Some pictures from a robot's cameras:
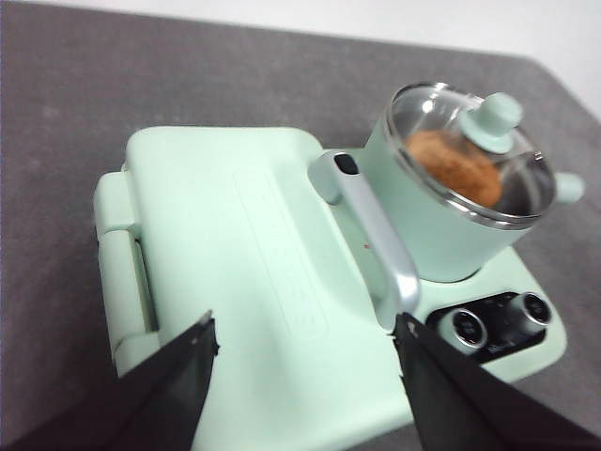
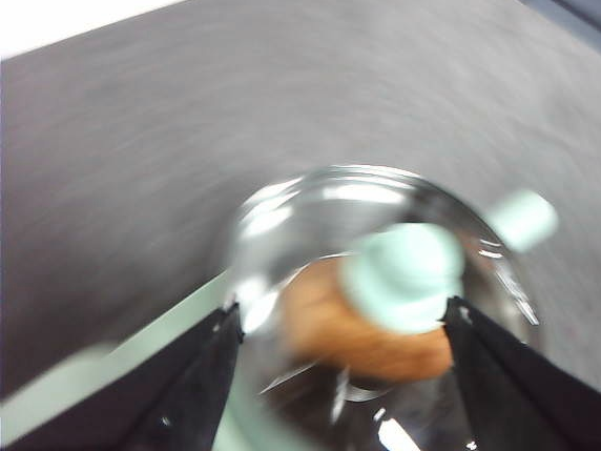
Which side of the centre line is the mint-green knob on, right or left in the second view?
Right
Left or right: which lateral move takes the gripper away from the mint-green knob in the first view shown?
Left
